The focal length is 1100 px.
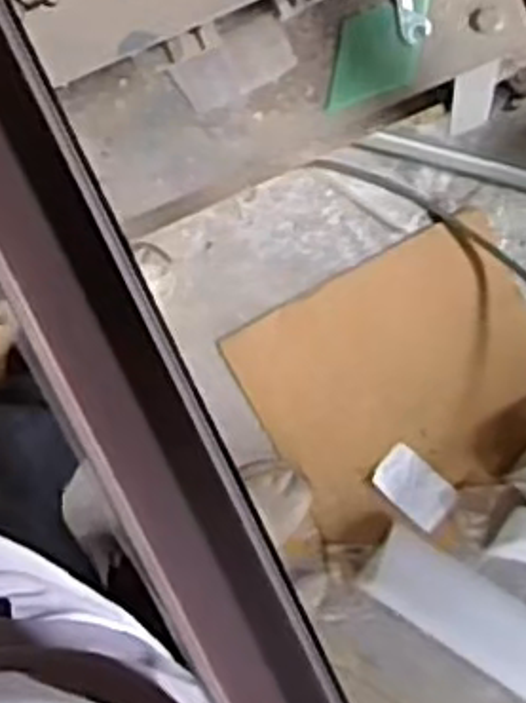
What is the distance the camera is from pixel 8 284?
371mm

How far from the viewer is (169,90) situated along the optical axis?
79.7 centimetres

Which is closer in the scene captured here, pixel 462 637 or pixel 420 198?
pixel 420 198

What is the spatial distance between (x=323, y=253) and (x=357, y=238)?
50 mm

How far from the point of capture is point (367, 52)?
0.805 metres

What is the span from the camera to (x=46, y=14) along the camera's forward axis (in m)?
0.602

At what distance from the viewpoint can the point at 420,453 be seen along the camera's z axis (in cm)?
152.8

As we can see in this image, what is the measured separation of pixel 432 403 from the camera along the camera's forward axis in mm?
1523

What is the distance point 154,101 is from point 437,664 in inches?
42.02

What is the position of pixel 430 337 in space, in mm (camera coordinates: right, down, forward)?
(226, -20, 1499)

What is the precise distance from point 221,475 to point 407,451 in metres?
1.169

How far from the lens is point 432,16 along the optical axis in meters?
0.802

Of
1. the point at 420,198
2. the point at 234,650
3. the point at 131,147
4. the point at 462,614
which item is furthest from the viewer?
the point at 462,614

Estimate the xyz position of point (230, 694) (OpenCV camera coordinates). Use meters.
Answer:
(-0.012, 0.127, 0.421)

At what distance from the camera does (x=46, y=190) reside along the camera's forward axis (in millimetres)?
363

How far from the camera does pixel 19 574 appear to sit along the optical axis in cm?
64.8

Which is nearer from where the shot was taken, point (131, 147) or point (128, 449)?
point (128, 449)

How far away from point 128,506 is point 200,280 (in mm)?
1051

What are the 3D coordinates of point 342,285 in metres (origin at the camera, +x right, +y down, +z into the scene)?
(0.107, -0.089, 1.481)

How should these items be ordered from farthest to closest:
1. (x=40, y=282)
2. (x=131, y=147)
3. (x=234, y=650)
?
1. (x=131, y=147)
2. (x=234, y=650)
3. (x=40, y=282)

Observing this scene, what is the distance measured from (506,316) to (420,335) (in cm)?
11.6

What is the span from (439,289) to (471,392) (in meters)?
0.150

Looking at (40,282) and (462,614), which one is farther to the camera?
(462,614)
